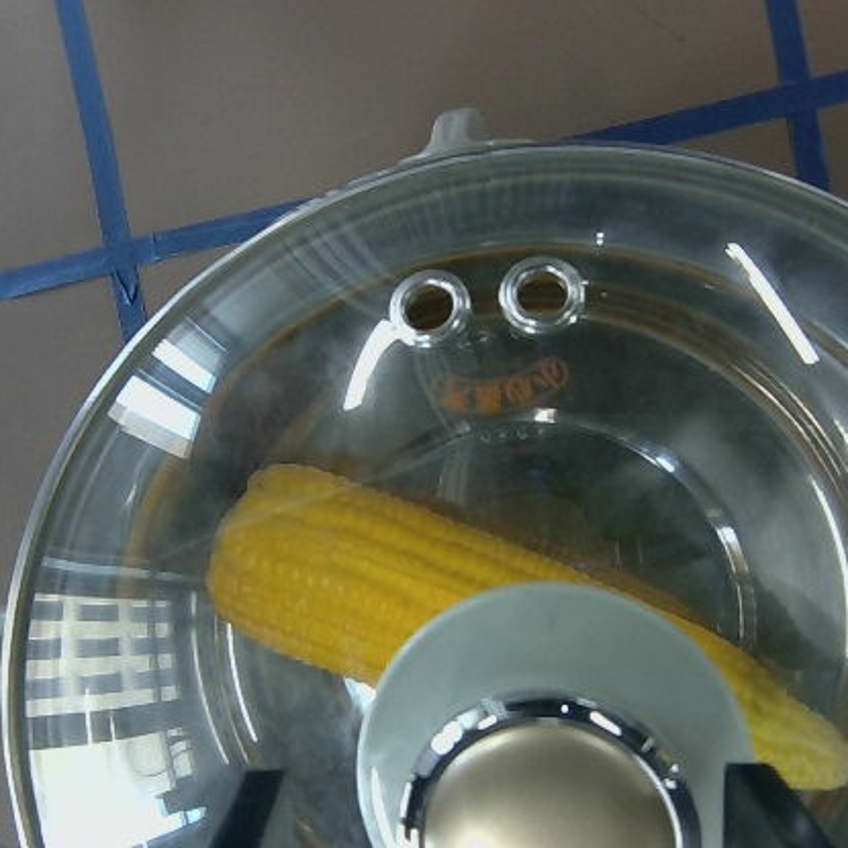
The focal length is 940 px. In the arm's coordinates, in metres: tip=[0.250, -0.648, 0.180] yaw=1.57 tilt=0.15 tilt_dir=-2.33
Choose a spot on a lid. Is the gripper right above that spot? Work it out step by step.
Lid: at (370, 348)
Going straight down, the gripper lands at: (503, 804)
Offset right in the image ~ -0.035 m
Offset up in the image ~ 0.087 m
Image right, in the arm's axes = (cos(yaw), sin(yaw)) = (cos(1.57), sin(1.57)) = (0.001, 1.000)
Image up, in the arm's axes = (-sin(yaw), cos(yaw)) = (-1.000, 0.001)
Move = offset right * image right + offset up * image up = -0.035 * (0.001, 1.000) + 0.087 * (-1.000, 0.001) = (-0.087, -0.035) m
Target = tip + move = (0.250, -0.648) + (-0.087, -0.035) = (0.163, -0.683) m
Length of the move = sqrt((-0.087)**2 + (-0.035)**2) = 0.094 m
Lined up (within 0.02 m)? 0.094 >= 0.02, so no
